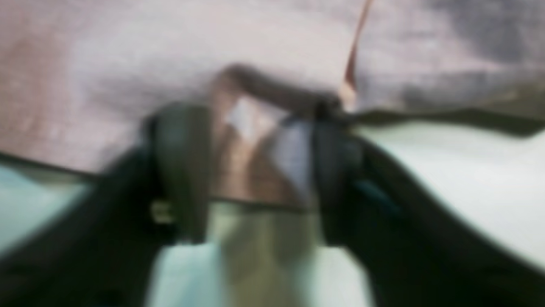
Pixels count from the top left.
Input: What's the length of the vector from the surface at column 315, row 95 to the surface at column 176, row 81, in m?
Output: 0.048
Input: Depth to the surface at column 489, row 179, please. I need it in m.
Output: 0.111
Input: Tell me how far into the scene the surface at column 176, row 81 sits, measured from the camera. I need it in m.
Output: 0.115
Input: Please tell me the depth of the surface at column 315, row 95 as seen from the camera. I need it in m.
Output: 0.115
